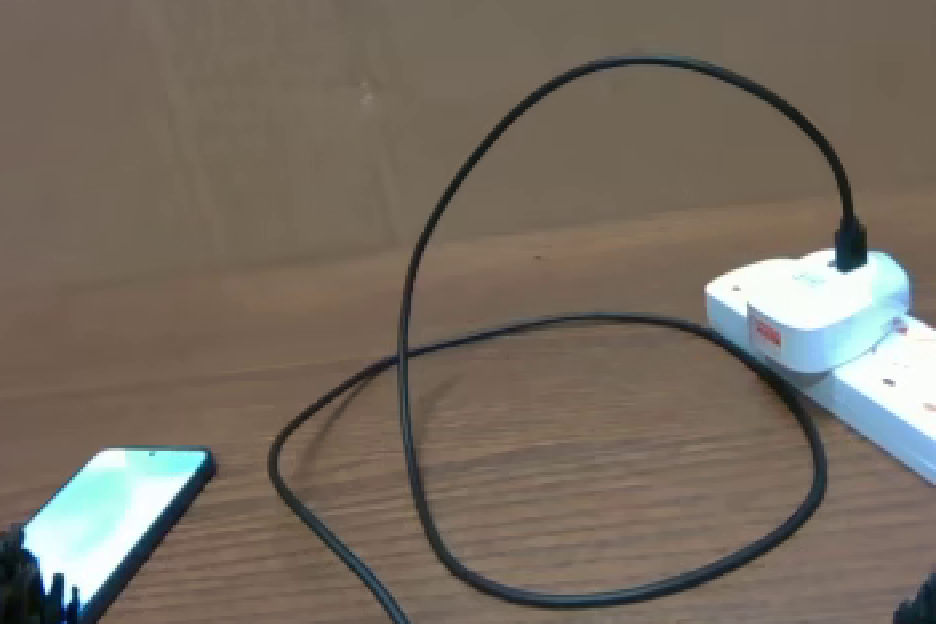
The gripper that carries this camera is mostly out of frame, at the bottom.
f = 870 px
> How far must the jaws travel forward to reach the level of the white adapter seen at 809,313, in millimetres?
Around 265 millimetres to go.
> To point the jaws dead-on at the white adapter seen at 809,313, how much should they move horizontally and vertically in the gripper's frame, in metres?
You'd move 0.131 metres to the right and 0.097 metres down.
